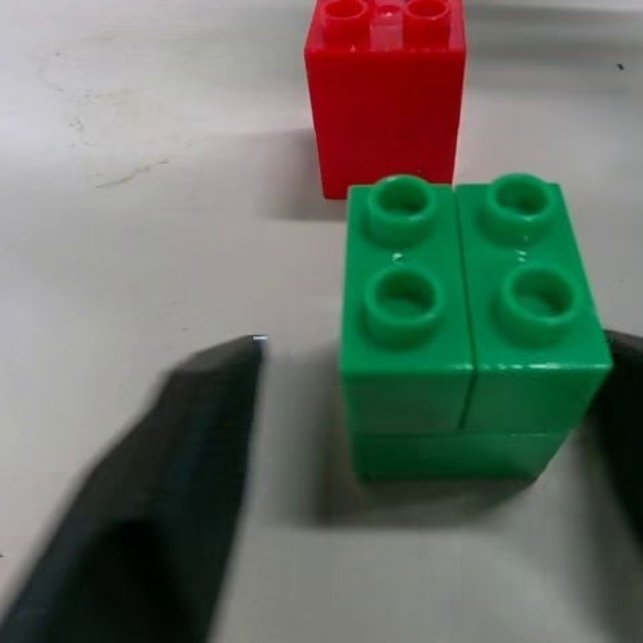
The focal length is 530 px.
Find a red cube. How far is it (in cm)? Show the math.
Location: (385, 59)
Edge pixels: (311, 99), (460, 99)
Span in pixels = 460 - 311 = 149 px
Real span: about 3.0 cm
Distance = focal length * real span / span in pixels = 530 * 3.0 / 149 = 10.7 cm
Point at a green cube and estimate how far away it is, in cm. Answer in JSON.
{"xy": [406, 355], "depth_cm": 6.6}
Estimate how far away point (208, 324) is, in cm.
10.8
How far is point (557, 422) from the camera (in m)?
0.075
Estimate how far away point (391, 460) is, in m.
0.083
